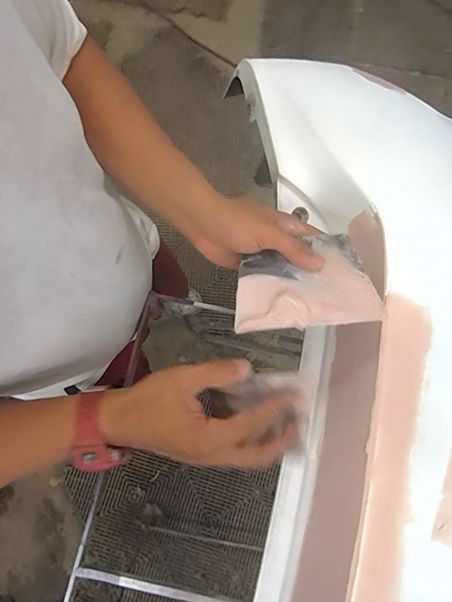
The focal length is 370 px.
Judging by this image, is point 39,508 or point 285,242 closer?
point 285,242

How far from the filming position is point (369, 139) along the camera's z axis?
1.841 ft

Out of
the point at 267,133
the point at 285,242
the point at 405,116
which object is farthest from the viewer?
the point at 405,116

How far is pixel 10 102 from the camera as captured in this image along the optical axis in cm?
22.8

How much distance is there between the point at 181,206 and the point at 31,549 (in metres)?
1.536

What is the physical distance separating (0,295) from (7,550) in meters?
1.537

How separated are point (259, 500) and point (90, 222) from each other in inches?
50.42

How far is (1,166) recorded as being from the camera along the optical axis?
9.20 inches

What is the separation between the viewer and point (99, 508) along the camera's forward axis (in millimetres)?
1332

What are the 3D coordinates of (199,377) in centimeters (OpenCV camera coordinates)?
(-2.3, 6.7, 32.2)

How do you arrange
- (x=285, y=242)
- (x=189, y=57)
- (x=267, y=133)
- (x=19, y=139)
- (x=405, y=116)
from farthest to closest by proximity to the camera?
(x=189, y=57)
(x=405, y=116)
(x=267, y=133)
(x=285, y=242)
(x=19, y=139)

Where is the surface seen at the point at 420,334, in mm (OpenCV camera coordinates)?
(212, 37, 402)

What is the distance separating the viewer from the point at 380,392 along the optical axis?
379 millimetres

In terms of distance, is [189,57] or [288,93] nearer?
[288,93]

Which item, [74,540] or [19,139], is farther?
[74,540]

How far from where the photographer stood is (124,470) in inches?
54.01

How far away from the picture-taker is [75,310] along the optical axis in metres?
0.349

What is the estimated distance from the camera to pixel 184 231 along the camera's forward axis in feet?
1.307

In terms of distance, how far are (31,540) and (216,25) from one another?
89.43 inches

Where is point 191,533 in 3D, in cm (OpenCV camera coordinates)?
(-12.1, 82.2, 130.0)

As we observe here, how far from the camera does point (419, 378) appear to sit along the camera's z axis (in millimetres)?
392

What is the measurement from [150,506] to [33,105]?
1.405 metres

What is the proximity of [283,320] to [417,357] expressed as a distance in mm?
163
